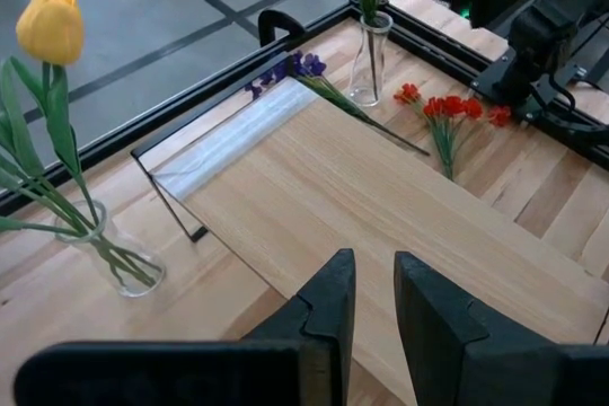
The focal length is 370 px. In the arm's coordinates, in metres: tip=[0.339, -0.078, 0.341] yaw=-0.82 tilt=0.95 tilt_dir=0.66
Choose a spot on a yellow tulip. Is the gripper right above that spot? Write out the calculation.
Yellow tulip: at (51, 32)
Going straight down, the gripper lands at: (317, 401)
Offset right in the picture ≈ -0.190 m
Offset up in the picture ≈ 0.172 m
Picture right, in the arm's axes = (cos(yaw), sin(yaw)) = (cos(-0.82), sin(-0.82)) = (0.682, -0.731)
Picture up, in the arm's axes = (-sin(yaw), cos(yaw)) = (0.731, 0.682)
Move = offset right · picture right + offset up · picture up = -0.190 · (0.682, -0.731) + 0.172 · (0.731, 0.682) = (-0.004, 0.256) m
Goal = tip + move = (0.339, -0.078) + (-0.004, 0.256) = (0.335, 0.178) m
Distance to move = √((-0.004)² + 0.256²) = 0.256 m
Lined up (within 0.02 m)? 0.256 ≥ 0.02, so no
